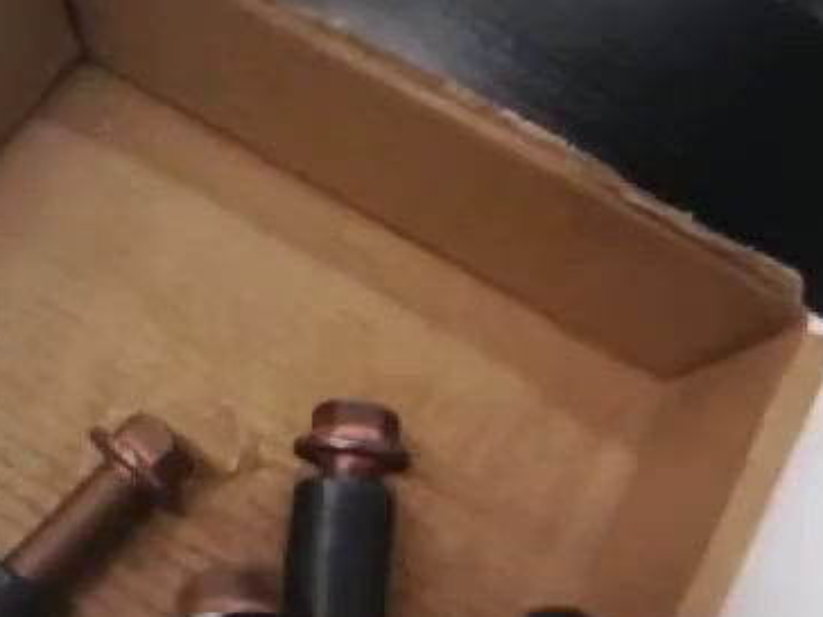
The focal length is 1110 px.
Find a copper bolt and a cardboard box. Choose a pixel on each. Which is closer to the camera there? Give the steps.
Copper bolt: pixel (143, 471), depth ≈ 19.6 cm
Cardboard box: pixel (107, 184), depth ≈ 23.1 cm
Comparison: 19.6 < 23.1
Answer: copper bolt
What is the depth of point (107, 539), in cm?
19.9
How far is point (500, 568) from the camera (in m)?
0.210
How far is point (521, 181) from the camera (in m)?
0.195
